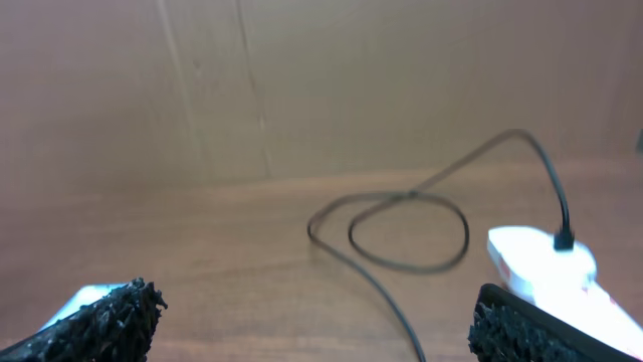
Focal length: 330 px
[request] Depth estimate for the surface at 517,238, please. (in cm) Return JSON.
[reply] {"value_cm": 34.9}
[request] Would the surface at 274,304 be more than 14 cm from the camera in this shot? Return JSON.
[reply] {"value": true}
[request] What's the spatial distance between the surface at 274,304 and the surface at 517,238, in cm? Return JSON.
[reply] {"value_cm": 27.1}
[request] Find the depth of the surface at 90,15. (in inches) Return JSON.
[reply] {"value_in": 22.5}
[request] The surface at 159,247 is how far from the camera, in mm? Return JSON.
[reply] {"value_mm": 480}
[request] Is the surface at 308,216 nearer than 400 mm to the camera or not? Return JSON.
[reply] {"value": false}
